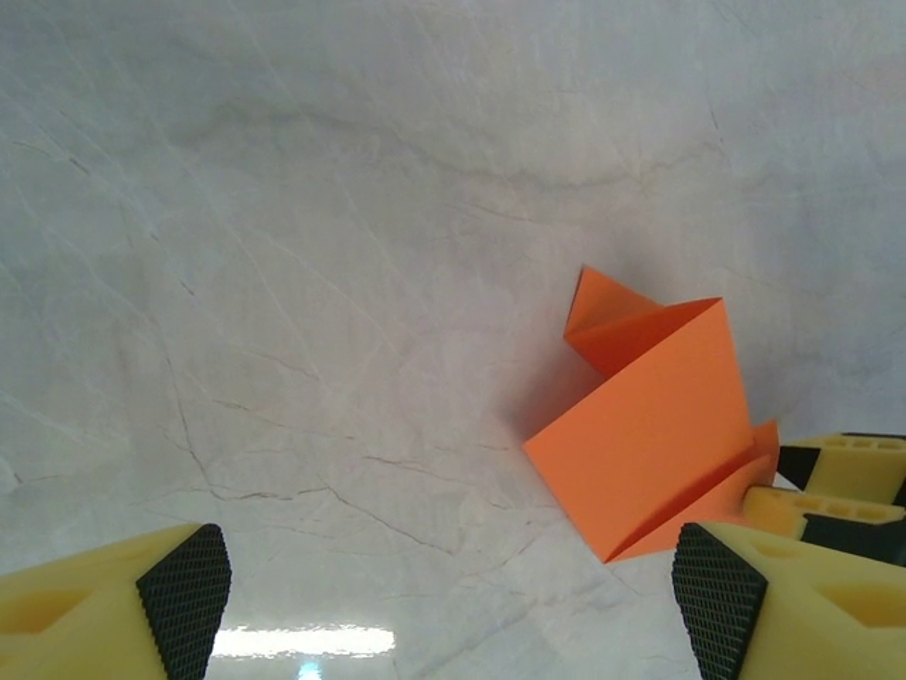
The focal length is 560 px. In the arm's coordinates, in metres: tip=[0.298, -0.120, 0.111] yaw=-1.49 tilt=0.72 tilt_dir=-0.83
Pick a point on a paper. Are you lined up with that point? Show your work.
Paper: at (651, 425)
Spot straight below the gripper: (272, 446)
Error right in the image ≈ 0.145 m
Error up in the image ≈ -0.005 m (as if seen from straight overhead; perspective puts the point's pixel above the landing spot)
Image right, in the arm's axes = (cos(yaw), sin(yaw)) = (cos(-1.49), sin(-1.49)) = (0.081, -0.997)
Image up, in the arm's axes = (-sin(yaw), cos(yaw)) = (0.997, 0.081)
Move = error right × image right + error up × image up = 0.145 × (0.081, -0.997) + (-0.005) × (0.997, 0.081) = (0.007, -0.145) m
New position = tip + move = (0.298, -0.120) + (0.007, -0.145) = (0.305, -0.265) m
Distance to move = √(0.007² + (-0.145)²) = 0.145 m
Lined up (within 0.02 m)? 0.145 ≥ 0.02, so no
